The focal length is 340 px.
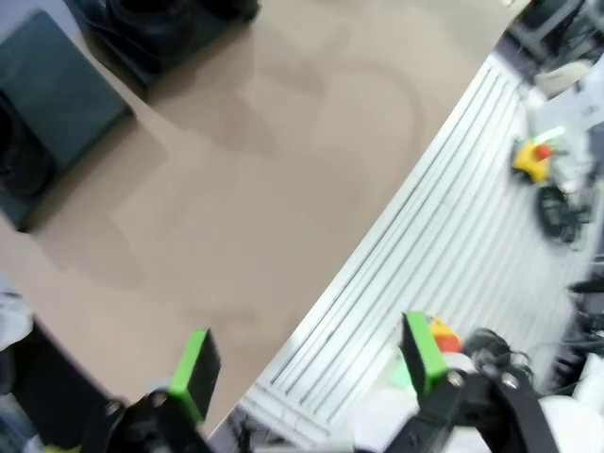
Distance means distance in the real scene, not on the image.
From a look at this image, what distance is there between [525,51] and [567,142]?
72.62 inches

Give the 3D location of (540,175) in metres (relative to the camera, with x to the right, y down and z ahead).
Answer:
(0.544, -0.133, 0.655)

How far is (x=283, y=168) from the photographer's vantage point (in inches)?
17.91

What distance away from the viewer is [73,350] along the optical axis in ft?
1.166

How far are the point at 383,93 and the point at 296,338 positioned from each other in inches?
16.81

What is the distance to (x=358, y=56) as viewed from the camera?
0.517 meters

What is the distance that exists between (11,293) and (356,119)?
22.47 inches

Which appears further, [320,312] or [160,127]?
[320,312]

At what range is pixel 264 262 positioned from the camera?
1.401 feet

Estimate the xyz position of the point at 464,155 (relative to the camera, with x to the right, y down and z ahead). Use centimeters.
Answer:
(35.2, -17.0, 68.7)

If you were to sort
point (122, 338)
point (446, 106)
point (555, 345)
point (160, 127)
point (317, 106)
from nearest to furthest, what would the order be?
1. point (122, 338)
2. point (160, 127)
3. point (317, 106)
4. point (446, 106)
5. point (555, 345)

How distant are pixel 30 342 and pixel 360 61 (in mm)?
1071

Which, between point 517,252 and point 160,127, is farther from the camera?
point 517,252

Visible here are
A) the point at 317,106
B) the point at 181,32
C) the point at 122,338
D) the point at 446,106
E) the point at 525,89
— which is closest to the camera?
the point at 181,32

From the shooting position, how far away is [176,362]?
38.3 centimetres

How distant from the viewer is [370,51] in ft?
1.721

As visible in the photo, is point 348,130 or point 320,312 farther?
point 320,312

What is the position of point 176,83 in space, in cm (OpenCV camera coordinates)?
(-19.0, -22.0, 44.8)

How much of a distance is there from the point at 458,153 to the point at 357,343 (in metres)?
0.453

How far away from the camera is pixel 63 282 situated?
0.369 meters

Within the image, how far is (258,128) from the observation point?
459 mm

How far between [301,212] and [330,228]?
44 mm

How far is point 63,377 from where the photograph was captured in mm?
716
